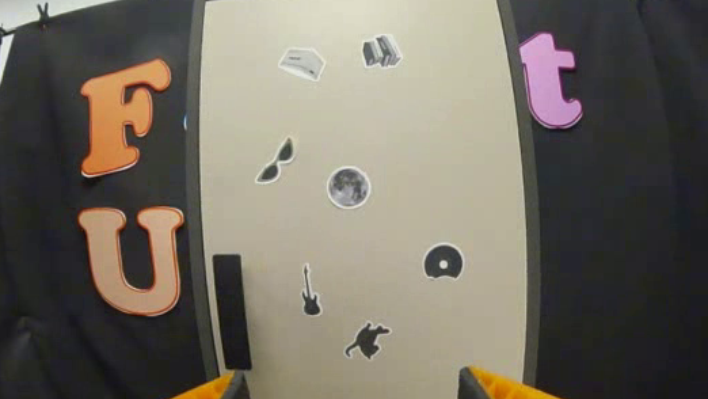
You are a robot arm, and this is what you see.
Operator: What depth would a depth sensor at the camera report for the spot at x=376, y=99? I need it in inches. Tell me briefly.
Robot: Its depth is about 18.2 inches.
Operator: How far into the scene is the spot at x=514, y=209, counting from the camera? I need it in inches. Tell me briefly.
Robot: Around 18.0 inches.
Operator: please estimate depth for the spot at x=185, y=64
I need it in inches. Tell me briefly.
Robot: Around 39.3 inches.
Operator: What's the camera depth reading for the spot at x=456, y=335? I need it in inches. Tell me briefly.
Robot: Roughly 17.9 inches.
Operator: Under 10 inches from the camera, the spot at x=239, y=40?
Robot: No
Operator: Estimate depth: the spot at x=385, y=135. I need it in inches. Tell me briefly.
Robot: The depth is 18.1 inches.
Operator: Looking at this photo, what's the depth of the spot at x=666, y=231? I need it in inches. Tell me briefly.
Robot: Looks like 38.3 inches.
